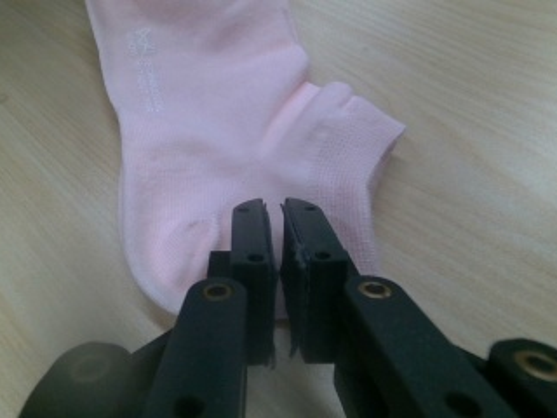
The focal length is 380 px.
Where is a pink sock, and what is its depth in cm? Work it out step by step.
Location: (237, 134)
Endpoints: (123, 157), (388, 117)
Span in pixels = √((388 - 123)² + (157 - 117)²) = 268 px
Real span ≈ 8.5 cm
Depth = focal length × real span / span in pixels = 380 × 8.5 / 268 = 12.1 cm
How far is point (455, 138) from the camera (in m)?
0.14
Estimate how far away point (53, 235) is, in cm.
12.5
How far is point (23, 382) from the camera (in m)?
0.10
